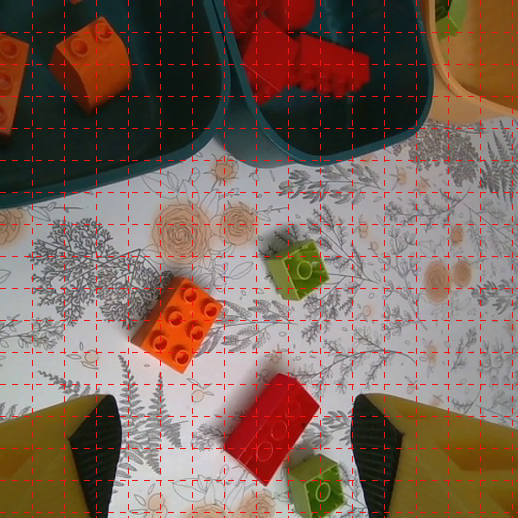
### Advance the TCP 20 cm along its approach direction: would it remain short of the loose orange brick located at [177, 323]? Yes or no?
no

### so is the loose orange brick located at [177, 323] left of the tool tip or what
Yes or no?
yes

